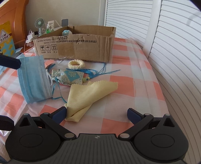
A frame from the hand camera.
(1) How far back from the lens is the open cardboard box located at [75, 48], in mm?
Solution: 236 millimeters.
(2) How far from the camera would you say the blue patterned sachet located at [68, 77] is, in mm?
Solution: Depth: 183 millimeters.
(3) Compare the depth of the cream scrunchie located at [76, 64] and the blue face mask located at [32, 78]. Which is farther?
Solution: The cream scrunchie is deeper.
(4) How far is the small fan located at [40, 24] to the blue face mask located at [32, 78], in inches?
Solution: Straight line: 33.0 inches.
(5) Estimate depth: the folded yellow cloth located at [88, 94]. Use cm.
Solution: About 14.5 centimeters.
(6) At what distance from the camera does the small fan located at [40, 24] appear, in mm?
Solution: It's roughly 606 millimeters from the lens.
